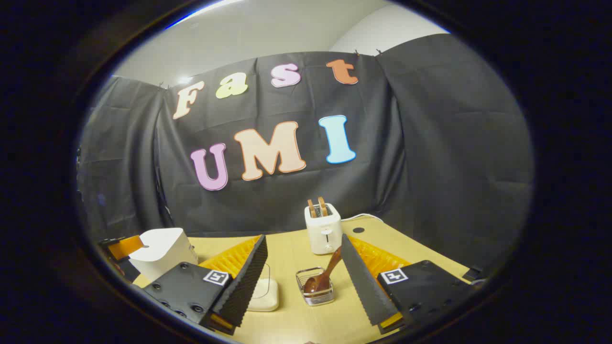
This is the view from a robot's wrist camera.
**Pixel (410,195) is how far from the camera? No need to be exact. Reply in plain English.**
Estimated at 88 centimetres.

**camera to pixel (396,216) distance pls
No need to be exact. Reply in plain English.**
Somewhere near 89 centimetres.

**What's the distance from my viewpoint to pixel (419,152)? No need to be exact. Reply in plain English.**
Roughly 76 centimetres from the viewpoint.

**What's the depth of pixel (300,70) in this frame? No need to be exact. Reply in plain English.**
Roughly 83 centimetres from the viewpoint.

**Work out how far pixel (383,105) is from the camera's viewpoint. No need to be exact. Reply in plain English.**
It's roughly 83 centimetres from the lens.

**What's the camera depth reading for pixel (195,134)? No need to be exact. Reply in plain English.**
Roughly 81 centimetres from the viewpoint.

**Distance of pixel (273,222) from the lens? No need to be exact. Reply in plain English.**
I'd say 92 centimetres.

